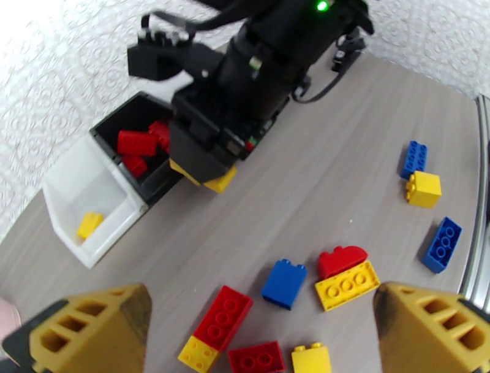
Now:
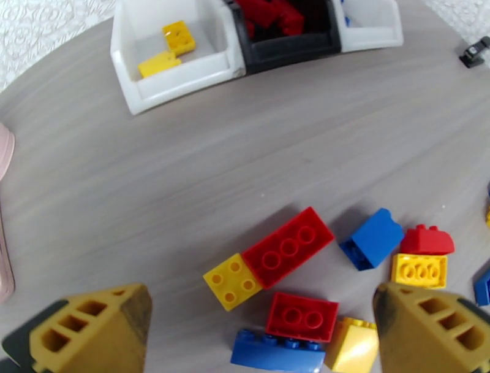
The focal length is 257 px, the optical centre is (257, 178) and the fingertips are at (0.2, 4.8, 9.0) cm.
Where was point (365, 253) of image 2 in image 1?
[278, 300]
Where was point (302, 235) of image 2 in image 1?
[228, 307]
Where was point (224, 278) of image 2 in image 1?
[190, 354]
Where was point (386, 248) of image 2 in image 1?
[294, 288]
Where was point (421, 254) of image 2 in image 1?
[338, 273]
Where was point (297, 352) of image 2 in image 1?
out of view
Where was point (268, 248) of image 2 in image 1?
[209, 324]
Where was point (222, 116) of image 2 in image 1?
[146, 246]
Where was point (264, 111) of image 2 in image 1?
[173, 229]
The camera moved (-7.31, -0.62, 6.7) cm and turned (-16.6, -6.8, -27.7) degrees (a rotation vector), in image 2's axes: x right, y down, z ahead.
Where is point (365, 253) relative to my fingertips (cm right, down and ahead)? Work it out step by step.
Match in image 1: (278, 300)
Lens distortion: too large to triangulate
Depth ≈ 16.9 cm
Right of the camera ≈ 7.9 cm
Down from the camera ≈ 5.5 cm
Offset = (right, down, depth) − fingertips = (7.9, 5.5, 16.9) − (0.2, 4.8, 9.0) = (7.7, 0.7, 7.9) cm
Between the fingers? no
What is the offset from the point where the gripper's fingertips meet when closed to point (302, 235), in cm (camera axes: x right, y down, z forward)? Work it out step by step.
Match in image 1: (228, 307)
Lens distortion: too large to triangulate
Depth ≈ 18.7 cm
Right of the camera ≈ 3.4 cm
Down from the camera ≈ 4.3 cm
Offset = (right, down, depth) − fingertips = (3.4, 4.3, 18.7) − (0.2, 4.8, 9.0) = (3.2, -0.5, 9.7) cm
Between the fingers? no
